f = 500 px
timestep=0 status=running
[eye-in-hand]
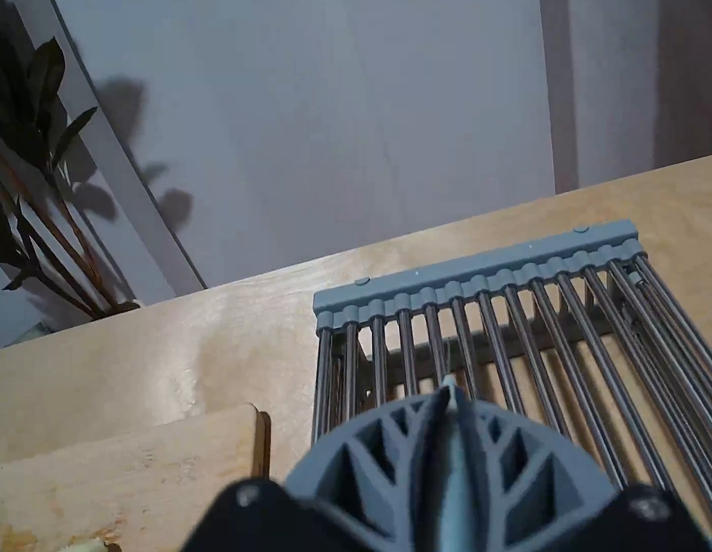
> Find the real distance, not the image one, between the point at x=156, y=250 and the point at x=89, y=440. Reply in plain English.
Estimated: 132.7 centimeters.
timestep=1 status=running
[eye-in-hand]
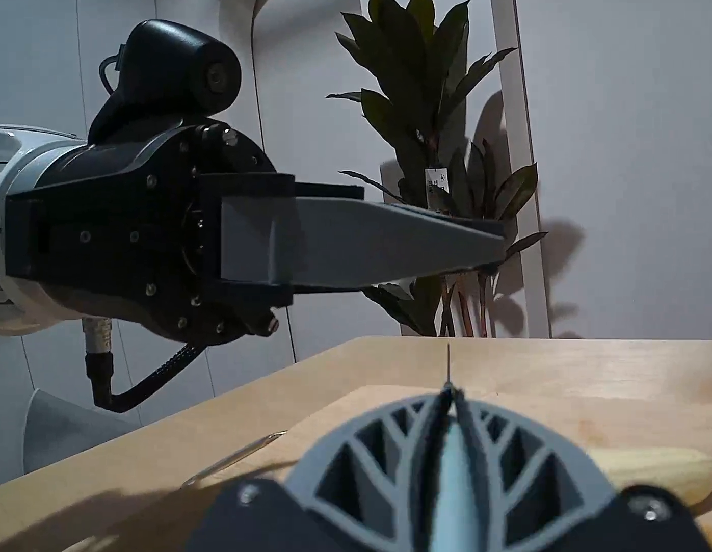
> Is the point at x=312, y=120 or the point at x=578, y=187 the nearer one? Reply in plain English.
Going with the point at x=578, y=187.
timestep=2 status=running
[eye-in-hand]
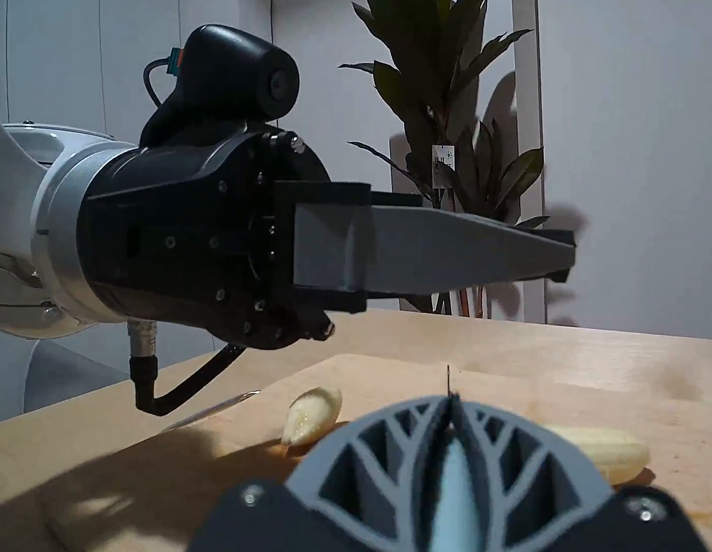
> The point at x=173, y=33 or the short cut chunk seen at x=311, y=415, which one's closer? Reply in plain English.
I'd say the short cut chunk seen at x=311, y=415.
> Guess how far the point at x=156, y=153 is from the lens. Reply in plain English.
Looks like 19.7 centimeters.
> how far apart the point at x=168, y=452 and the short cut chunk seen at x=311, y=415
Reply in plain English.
I'd say 9.2 centimeters.
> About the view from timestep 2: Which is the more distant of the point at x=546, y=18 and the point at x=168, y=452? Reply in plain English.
The farther one is the point at x=546, y=18.
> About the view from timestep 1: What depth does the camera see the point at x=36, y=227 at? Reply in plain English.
Around 12.4 centimeters.
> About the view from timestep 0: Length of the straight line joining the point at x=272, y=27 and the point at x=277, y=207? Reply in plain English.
It's about 59.1 centimeters.
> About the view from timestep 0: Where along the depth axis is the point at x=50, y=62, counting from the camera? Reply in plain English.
Depth: 118.8 centimeters.
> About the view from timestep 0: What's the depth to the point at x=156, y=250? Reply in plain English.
166.1 centimeters or so.
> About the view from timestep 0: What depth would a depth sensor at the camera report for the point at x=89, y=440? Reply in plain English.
It's 42.1 centimeters away.
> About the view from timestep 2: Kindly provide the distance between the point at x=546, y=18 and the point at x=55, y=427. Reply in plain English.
Approximately 170.0 centimeters.
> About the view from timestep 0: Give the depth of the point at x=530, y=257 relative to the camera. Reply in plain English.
Close to 29.5 centimeters.
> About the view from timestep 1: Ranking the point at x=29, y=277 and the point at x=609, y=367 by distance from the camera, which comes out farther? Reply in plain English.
I think the point at x=609, y=367.
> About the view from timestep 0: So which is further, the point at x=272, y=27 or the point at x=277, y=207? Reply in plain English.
the point at x=277, y=207
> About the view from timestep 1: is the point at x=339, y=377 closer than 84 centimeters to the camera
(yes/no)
yes
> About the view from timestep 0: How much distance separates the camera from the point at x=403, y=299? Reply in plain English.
Estimated at 30.6 centimeters.
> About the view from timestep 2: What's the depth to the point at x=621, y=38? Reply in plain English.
Close to 135.6 centimeters.
